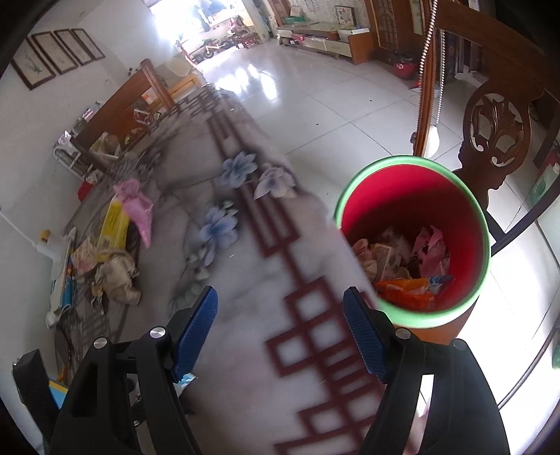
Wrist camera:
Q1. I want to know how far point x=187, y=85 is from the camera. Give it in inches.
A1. approx. 56.3 in

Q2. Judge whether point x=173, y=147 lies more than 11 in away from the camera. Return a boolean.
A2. true

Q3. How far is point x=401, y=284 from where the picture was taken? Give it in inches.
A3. approx. 12.0 in

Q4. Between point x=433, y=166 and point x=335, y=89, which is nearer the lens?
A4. point x=433, y=166

